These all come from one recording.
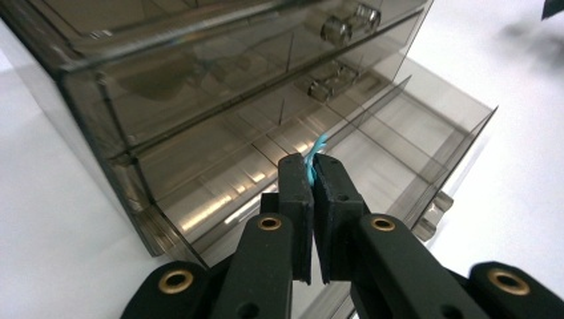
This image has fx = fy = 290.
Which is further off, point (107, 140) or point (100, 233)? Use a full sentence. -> Of point (107, 140) and point (100, 233), the one with the larger depth is point (100, 233).
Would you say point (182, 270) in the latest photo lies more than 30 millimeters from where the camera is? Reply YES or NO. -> YES
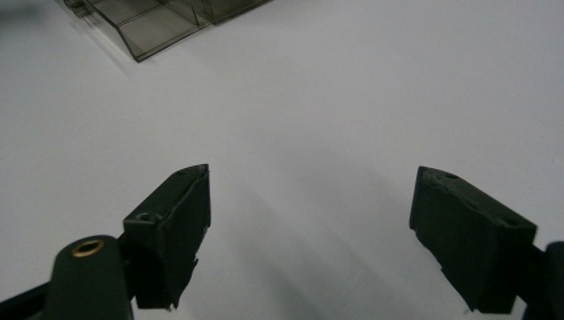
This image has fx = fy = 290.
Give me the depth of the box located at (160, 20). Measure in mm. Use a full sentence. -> The z-distance from the camera to the box located at (160, 20) is 279 millimeters.
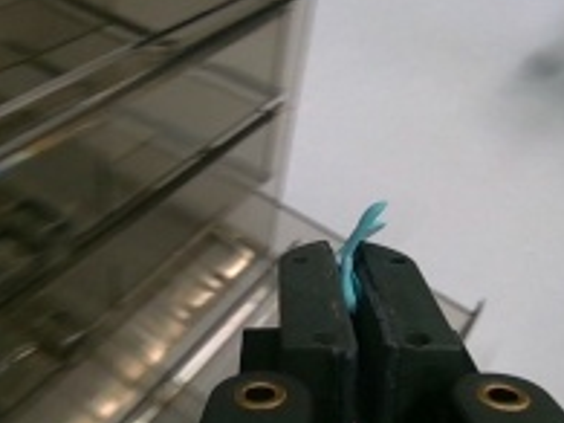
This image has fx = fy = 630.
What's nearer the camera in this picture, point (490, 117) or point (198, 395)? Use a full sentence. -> Between point (490, 117) and point (198, 395), the one closer to the camera is point (198, 395).
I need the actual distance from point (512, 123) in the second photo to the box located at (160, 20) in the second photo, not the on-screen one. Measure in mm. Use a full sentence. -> The box located at (160, 20) in the second photo lies at a distance from point (512, 123) in the second photo of about 298 millimeters.
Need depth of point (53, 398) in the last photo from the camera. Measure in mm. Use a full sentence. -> The depth at point (53, 398) in the last photo is 190 millimeters.
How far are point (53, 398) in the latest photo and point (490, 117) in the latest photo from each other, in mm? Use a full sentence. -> The distance separating point (53, 398) in the latest photo and point (490, 117) in the latest photo is roughly 275 millimeters.
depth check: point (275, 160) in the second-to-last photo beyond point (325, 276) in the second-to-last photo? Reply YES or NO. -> YES
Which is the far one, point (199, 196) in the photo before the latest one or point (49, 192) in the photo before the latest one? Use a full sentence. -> Measured from the camera, the farther of point (199, 196) in the photo before the latest one and point (49, 192) in the photo before the latest one is point (49, 192) in the photo before the latest one.
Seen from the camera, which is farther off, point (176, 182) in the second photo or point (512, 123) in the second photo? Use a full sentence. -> Of point (176, 182) in the second photo and point (512, 123) in the second photo, the one with the larger depth is point (512, 123) in the second photo.
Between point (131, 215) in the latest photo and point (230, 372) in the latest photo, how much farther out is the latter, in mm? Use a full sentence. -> Compared with point (131, 215) in the latest photo, point (230, 372) in the latest photo is farther from the lens by 50 millimeters.
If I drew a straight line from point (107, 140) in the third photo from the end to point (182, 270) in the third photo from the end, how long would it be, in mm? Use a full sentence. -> Point (107, 140) in the third photo from the end and point (182, 270) in the third photo from the end sit about 48 millimeters from each other.
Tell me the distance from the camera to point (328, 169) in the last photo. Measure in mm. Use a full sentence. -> The camera sees point (328, 169) in the last photo at a depth of 300 millimeters.
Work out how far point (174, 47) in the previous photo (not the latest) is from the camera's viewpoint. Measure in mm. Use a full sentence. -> From the look of it, point (174, 47) in the previous photo (not the latest) is 251 millimeters from the camera.
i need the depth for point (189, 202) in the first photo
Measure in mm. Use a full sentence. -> The depth of point (189, 202) in the first photo is 166 millimeters.
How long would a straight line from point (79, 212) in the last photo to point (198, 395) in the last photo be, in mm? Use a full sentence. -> A string stretched from point (79, 212) in the last photo to point (198, 395) in the last photo would measure 86 millimeters.
